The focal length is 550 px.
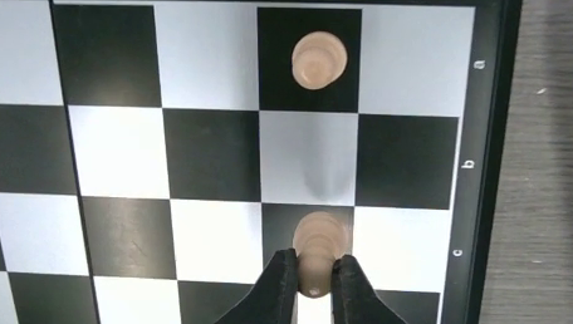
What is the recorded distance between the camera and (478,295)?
0.187m

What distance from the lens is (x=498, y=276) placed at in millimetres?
200

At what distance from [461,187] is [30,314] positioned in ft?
0.548

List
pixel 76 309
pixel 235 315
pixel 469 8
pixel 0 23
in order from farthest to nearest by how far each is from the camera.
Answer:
1. pixel 76 309
2. pixel 0 23
3. pixel 469 8
4. pixel 235 315

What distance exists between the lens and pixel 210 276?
19.6 cm

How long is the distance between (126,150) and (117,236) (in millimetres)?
33

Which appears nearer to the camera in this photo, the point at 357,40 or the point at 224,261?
the point at 357,40

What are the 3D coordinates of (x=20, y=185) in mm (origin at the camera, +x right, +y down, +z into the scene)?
(-92, 8, 195)

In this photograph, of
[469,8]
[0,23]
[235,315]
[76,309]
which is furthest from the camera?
[76,309]

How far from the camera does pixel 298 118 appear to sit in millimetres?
175

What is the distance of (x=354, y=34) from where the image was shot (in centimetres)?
16.5

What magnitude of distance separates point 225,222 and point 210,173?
0.018 meters

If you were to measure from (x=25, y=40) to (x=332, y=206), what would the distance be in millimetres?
111

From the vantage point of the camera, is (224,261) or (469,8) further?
(224,261)

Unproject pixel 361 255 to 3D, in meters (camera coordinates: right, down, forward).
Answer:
(0.026, 0.033, 0.187)

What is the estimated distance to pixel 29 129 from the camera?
18.8 centimetres

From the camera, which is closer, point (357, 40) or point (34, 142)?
point (357, 40)

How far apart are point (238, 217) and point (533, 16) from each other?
11.7cm

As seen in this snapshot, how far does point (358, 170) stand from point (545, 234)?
0.077 metres

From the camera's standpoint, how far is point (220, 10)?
168 millimetres

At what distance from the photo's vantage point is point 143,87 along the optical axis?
0.585ft

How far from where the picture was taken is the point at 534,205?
0.623ft

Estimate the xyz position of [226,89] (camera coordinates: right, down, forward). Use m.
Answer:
(-0.018, -0.023, 0.175)
